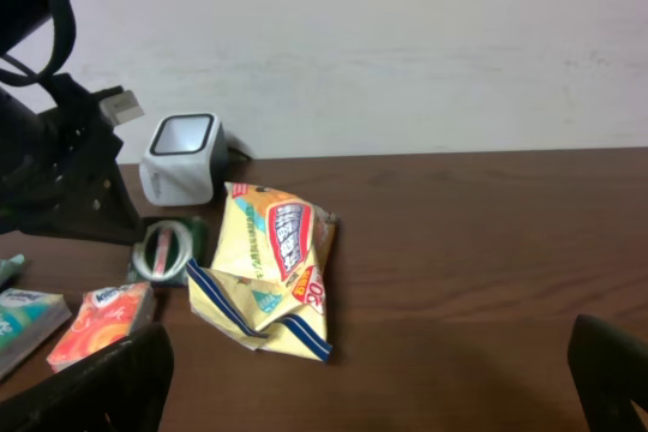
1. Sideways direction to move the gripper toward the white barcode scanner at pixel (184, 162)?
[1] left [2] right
1
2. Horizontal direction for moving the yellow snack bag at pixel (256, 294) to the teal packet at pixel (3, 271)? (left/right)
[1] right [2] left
2
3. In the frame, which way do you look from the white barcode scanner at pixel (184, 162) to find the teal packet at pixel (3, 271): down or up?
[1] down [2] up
1
